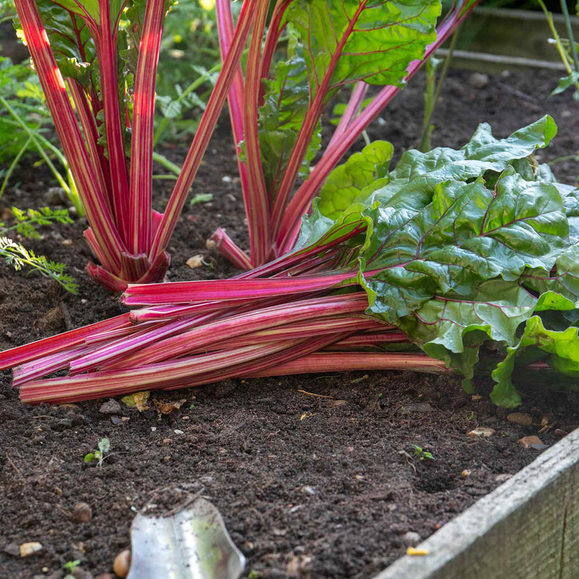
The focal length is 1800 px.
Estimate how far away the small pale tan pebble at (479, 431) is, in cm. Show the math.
Edge pixels: (468, 432), (494, 433)
Physical span ≈ 2.1 cm
Span in pixels = √((494 - 468)² + (433 - 432)²) = 26 px
Depth = focal length · physical span / span in pixels = 1800 · 2.1 / 26 = 145.4 cm
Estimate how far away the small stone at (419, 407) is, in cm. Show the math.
Edge pixels: (403, 410), (434, 408)
Physical span ≈ 2.5 cm
Span in pixels = √((434 - 403)² + (410 - 408)²) = 31 px
Depth = focal length · physical span / span in pixels = 1800 · 2.5 / 31 = 145.2 cm
